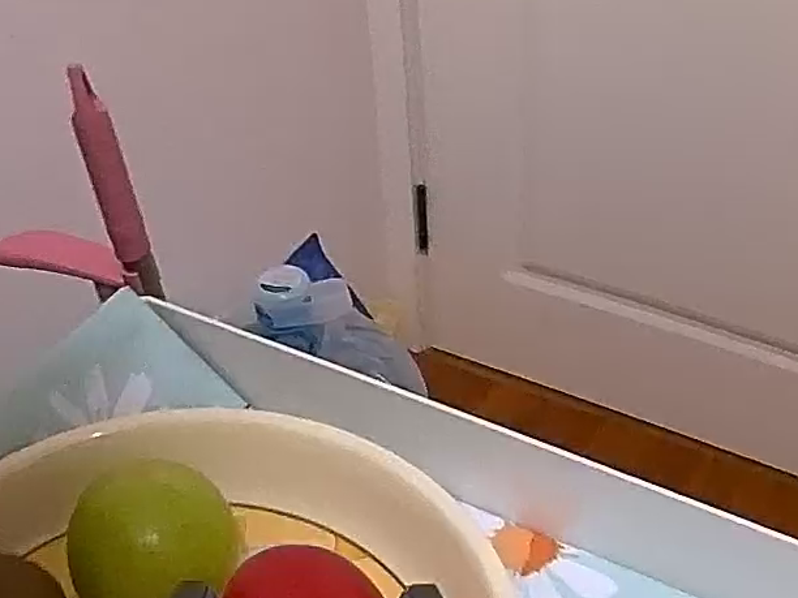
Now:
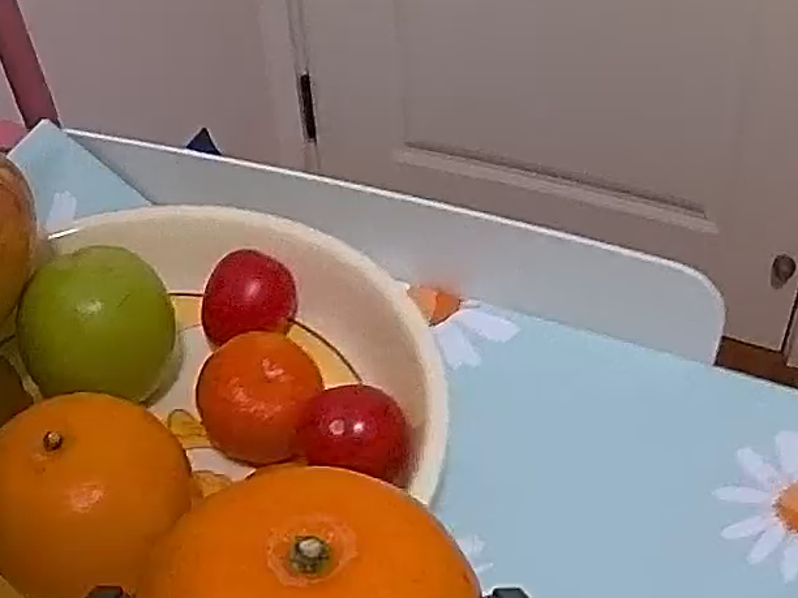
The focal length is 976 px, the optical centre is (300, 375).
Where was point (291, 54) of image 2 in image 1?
[408, 161]
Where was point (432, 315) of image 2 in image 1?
[522, 565]
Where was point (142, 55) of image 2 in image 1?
[255, 155]
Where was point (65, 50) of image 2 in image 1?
[175, 146]
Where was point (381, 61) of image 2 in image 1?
[499, 178]
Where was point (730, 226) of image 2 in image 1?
out of view
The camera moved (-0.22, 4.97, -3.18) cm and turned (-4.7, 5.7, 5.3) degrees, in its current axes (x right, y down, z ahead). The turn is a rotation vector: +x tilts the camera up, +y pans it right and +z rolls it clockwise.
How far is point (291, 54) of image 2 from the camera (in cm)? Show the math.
In image 1: (408, 161)
Lens distortion: too large to triangulate
Depth by eye ≈ 138.7 cm
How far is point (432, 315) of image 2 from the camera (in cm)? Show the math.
In image 1: (522, 565)
Lens distortion: small
Without the rotation = (522, 565) rotated by (4.7, -5.7, -5.3) degrees = (432, 464)
Disparity in y = 464 - 315 = 149 px
Pixels from centre = 464 - 375 = 89 px
Depth = (focal length * move down - pixels from centre * move ahead) / disparity = (976 * 4.97 - 89 * (-3.18)) / 149 = (4850.72 - (-283.02)) / 149 = 5133.74 / 149 = 34.5 cm
